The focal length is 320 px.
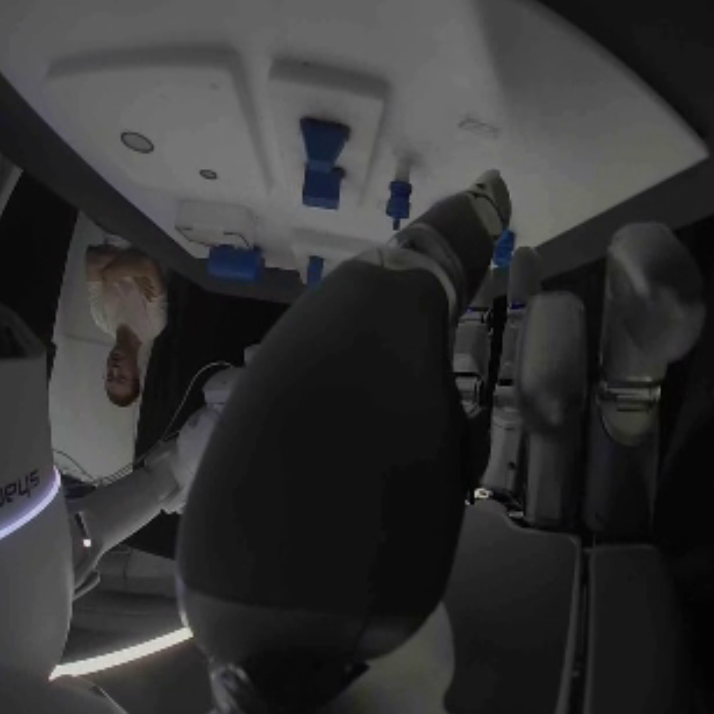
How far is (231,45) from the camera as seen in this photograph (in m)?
0.105

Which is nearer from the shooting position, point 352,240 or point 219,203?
point 219,203

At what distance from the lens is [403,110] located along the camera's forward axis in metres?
0.132

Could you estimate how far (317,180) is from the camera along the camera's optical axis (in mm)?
173

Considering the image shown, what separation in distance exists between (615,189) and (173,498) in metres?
0.788

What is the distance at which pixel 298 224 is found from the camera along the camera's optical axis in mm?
286

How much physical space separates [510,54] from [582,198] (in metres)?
0.116

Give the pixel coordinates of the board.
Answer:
[154,36]

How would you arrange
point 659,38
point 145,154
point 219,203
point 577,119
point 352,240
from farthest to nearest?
point 352,240 → point 219,203 → point 145,154 → point 577,119 → point 659,38

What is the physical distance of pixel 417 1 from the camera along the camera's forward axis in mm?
79

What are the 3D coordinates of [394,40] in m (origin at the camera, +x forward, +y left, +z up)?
(0.096, -0.010, 0.097)

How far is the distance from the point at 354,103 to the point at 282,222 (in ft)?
0.586

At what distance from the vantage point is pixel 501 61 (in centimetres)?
9.3

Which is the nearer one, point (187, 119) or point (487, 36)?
point (487, 36)

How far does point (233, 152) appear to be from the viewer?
16.7 centimetres

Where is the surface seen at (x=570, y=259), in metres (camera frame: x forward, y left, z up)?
(0.257, -0.209, 0.075)

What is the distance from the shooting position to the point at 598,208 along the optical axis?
163 millimetres

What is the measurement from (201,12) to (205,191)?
16.1 centimetres
